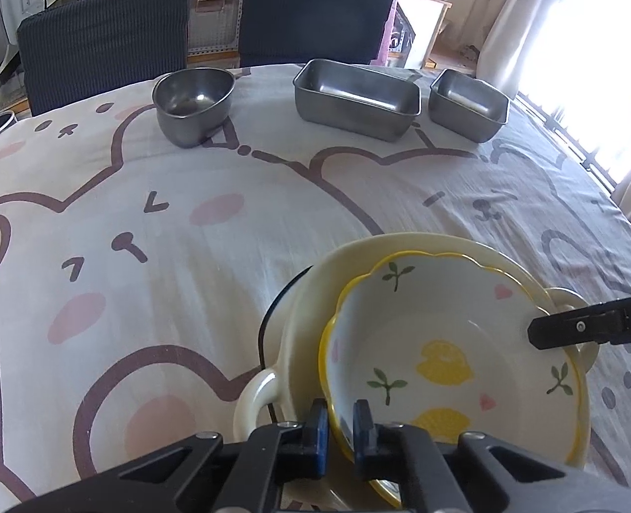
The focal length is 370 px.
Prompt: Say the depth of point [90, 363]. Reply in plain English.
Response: I'd say 19.6 cm.

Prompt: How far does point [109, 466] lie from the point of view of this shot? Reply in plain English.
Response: 16.0 cm.

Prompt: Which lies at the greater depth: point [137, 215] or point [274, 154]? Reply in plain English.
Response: Point [274, 154] is the more distant one.

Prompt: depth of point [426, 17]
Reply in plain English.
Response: Its depth is about 189.6 cm.

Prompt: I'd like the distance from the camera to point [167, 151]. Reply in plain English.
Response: Somewhere near 33.3 cm.

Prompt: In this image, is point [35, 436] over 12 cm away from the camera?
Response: yes

